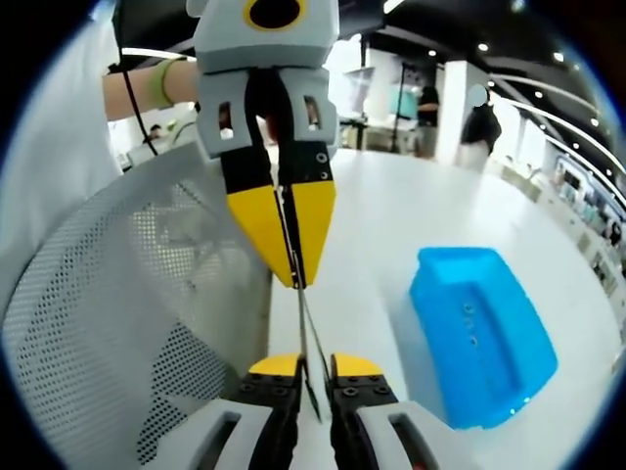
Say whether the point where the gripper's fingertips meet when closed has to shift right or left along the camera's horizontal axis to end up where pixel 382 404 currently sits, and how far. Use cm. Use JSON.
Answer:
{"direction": "right", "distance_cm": 1.9}

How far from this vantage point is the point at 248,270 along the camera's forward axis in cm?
22.1

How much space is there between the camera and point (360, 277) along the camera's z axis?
22.3cm

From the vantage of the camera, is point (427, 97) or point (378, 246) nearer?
point (378, 246)

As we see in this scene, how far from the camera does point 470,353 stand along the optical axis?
0.320ft

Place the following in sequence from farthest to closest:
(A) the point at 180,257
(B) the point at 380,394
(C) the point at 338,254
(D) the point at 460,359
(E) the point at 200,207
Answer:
(C) the point at 338,254 > (E) the point at 200,207 > (A) the point at 180,257 > (D) the point at 460,359 > (B) the point at 380,394

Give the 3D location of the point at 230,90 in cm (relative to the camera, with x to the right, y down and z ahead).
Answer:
(-4.5, -8.6, 7.9)

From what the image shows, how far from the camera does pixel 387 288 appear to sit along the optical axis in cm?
21.0

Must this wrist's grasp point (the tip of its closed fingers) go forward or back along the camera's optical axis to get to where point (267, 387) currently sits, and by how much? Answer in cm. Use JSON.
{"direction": "back", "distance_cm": 5.9}

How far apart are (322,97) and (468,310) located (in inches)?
9.38

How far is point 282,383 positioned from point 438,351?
139 mm

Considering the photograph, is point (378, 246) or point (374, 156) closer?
point (378, 246)

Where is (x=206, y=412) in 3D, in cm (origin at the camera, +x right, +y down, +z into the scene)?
(-3.4, 5.1, 4.4)

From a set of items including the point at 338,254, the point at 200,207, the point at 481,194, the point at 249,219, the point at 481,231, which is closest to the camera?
the point at 249,219

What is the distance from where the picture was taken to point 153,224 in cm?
13.5

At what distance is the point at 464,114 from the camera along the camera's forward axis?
224.5 cm

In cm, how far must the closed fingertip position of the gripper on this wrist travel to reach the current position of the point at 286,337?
5.3

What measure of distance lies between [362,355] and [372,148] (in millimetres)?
2756

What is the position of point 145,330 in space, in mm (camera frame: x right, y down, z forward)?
(-134, 62, 113)

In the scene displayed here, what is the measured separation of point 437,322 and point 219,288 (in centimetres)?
20.1

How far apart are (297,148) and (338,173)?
0.413 m

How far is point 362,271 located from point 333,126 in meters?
0.167

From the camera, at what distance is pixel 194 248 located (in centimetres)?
17.3

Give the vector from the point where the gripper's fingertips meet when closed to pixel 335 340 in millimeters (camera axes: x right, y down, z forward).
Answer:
(14, 14, 41)

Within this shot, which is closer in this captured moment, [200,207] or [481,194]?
[200,207]

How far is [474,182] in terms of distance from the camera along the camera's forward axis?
56.1 cm

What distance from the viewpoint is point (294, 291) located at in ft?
0.681
